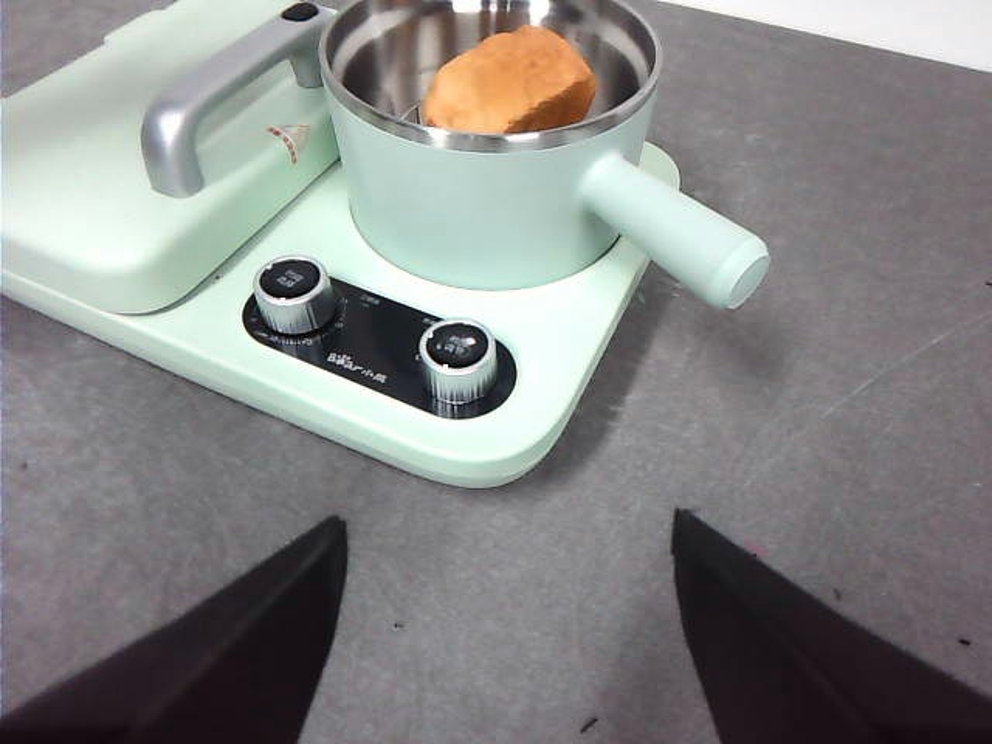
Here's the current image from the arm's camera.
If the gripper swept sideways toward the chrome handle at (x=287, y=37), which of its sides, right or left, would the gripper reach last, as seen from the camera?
Left
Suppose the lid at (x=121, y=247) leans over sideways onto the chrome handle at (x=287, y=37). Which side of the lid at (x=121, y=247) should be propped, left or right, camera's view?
Right
